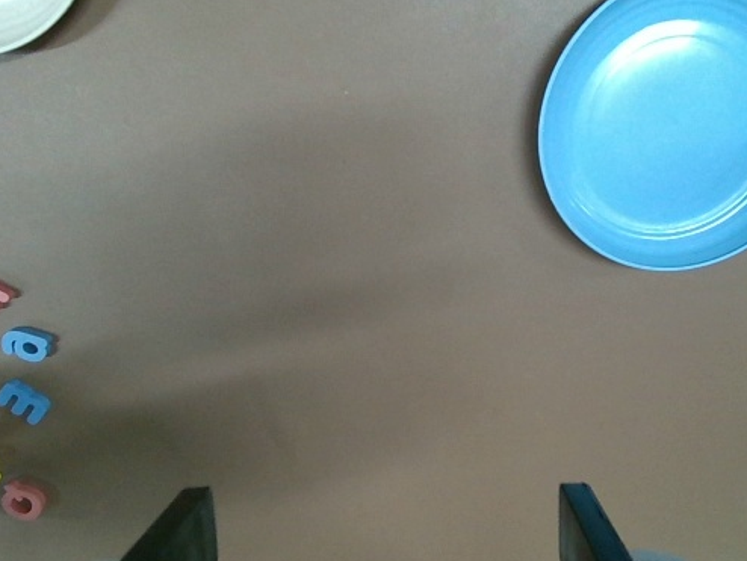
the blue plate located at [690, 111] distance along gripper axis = 25.1 cm.
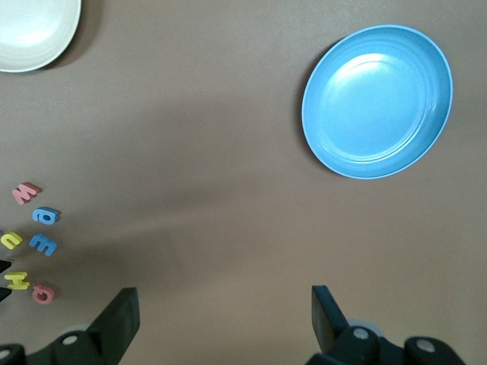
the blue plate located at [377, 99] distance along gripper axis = 25.3 cm.
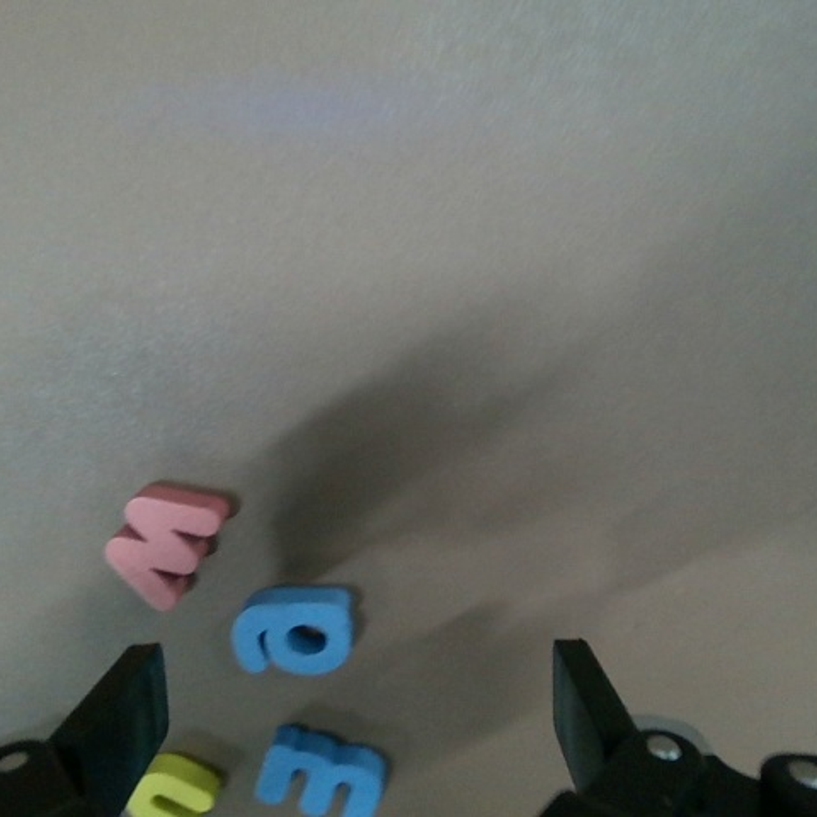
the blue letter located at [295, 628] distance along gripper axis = 2.2 cm.
